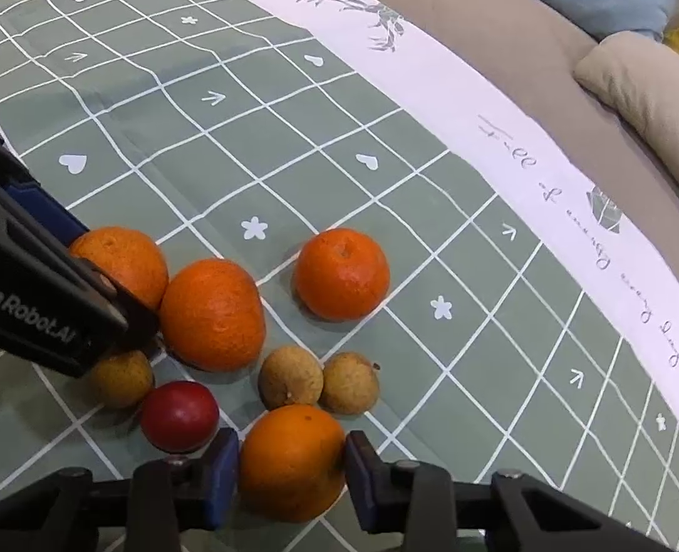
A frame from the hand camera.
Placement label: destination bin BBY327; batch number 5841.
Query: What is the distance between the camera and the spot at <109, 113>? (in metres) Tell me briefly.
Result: It's about 0.238 m away.
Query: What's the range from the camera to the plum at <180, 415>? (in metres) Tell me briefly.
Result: The depth is 0.155 m.
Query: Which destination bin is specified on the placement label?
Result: BBY327
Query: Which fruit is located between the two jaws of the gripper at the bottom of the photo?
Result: An orange is located between the two jaws of the gripper.
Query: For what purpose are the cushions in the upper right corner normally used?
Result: Supporting or resting the body
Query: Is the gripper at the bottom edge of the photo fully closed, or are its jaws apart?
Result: The gripper is open, with its jaws apart on either side of a fruit.
